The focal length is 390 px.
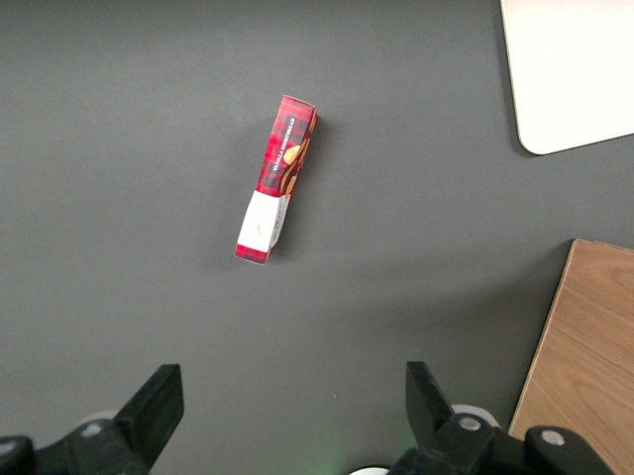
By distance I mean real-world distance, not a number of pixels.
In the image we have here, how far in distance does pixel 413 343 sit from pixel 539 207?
289mm

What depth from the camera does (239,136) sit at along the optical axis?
57.0 cm

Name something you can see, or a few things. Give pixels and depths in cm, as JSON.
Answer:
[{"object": "box", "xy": [276, 178], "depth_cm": 47.7}, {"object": "tray", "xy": [570, 69], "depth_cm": 54.0}]

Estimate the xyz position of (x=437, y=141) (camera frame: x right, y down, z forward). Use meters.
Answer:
(0.174, -0.151, 0.567)

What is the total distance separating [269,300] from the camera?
24.34 inches

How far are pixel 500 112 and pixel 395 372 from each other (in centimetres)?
43.8

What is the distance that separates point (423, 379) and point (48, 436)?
2.637 feet

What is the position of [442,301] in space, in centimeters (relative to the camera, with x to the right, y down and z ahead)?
(19.6, 9.4, 61.4)

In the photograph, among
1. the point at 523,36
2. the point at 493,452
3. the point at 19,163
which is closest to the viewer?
the point at 493,452

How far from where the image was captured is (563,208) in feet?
1.913

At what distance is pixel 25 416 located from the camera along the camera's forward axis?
66.5 cm

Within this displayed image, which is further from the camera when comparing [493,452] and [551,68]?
[551,68]

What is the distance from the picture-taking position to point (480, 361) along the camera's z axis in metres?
0.633

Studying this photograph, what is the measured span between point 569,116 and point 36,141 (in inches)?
31.05

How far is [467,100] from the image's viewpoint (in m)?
0.556

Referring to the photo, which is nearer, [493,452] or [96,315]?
[493,452]

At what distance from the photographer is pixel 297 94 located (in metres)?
0.557

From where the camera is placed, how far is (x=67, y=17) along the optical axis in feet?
1.777
